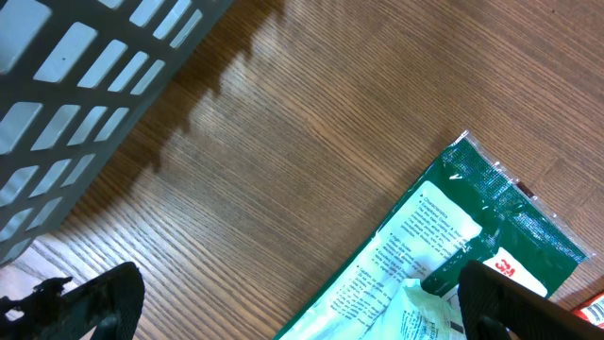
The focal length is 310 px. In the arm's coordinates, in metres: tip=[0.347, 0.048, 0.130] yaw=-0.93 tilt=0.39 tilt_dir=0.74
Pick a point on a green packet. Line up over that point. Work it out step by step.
Green packet: at (464, 217)
Where the gripper would land: (309, 202)
Error right in the picture ≈ 0.112 m
Error up in the picture ≈ -0.006 m
Picture right, in the arm's axes = (cos(yaw), sin(yaw)) = (cos(-0.93), sin(-0.93)) = (0.598, -0.802)
Picture up, in the arm's axes = (-sin(yaw), cos(yaw)) = (0.802, 0.598)
Move = error right * picture right + error up * picture up = 0.112 * (0.598, -0.802) + (-0.006) * (0.802, 0.598) = (0.062, -0.093) m
New position = tip + move = (0.347, 0.048) + (0.062, -0.093) = (0.409, -0.045) m
Length of the move = sqrt(0.062^2 + (-0.093)^2) = 0.112 m
Lined up to begin with (within 0.02 m)? 0.112 >= 0.02, so no
